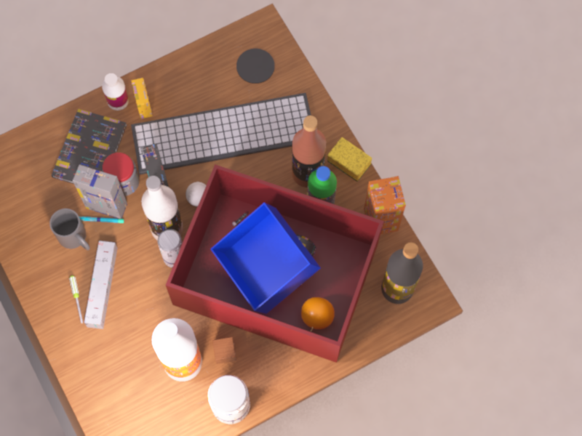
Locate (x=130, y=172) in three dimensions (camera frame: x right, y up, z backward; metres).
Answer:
(-0.370, 0.105, -2.630)

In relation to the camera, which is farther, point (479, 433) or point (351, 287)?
point (479, 433)

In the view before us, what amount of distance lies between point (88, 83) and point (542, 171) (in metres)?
1.465

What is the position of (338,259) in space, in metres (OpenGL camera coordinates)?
(0.111, -0.098, -2.665)

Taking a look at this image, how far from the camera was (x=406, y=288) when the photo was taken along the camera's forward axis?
2.510 m

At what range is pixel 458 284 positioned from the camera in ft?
11.287

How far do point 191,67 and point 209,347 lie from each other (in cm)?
71.0

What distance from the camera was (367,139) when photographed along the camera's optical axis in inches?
141.48

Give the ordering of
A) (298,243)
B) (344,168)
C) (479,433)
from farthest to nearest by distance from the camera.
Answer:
(479,433) → (344,168) → (298,243)

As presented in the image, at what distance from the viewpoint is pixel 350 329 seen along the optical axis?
2614mm

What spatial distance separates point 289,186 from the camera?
272.8 cm

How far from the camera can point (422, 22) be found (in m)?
3.731

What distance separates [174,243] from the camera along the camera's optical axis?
2538 mm

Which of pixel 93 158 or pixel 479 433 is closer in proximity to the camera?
pixel 93 158

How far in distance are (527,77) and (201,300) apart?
1648 millimetres

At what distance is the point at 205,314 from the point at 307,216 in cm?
32.6

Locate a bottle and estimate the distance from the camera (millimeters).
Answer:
[322,184], 2555 millimeters

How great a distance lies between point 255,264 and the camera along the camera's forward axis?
258.7 centimetres

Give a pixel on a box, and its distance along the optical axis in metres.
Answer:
[385, 203], 2.520 metres
